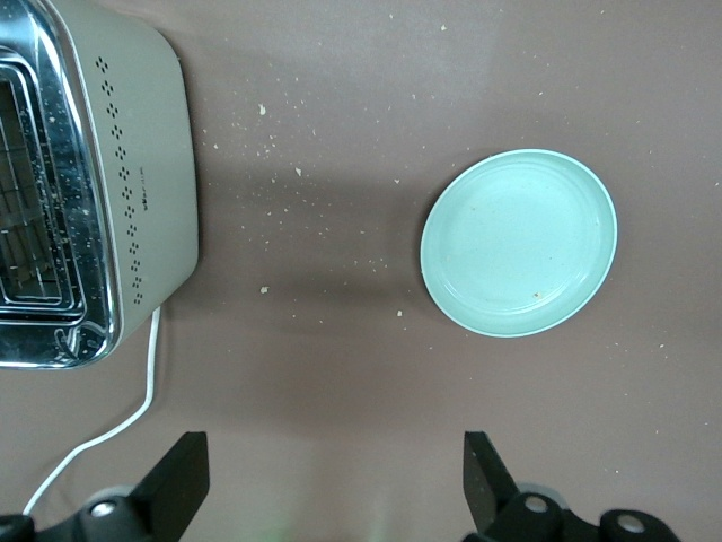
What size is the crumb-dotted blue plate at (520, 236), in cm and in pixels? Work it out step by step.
True span ≈ 20.2 cm
Edge pixels: (427, 288), (609, 198)
Span in pixels = √((609 − 427)² + (288 − 198)²) = 203 px
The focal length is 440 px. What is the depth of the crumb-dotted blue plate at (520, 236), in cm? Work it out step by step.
Depth = focal length × true span ÷ span in pixels = 440 × 20.2 ÷ 203 = 43.8 cm
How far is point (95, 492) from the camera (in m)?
0.590
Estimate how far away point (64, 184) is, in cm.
25.7
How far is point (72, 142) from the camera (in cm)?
25.0
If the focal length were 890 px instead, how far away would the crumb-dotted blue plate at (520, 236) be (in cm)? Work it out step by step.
Depth = focal length × true span ÷ span in pixels = 890 × 20.2 ÷ 203 = 88.6 cm
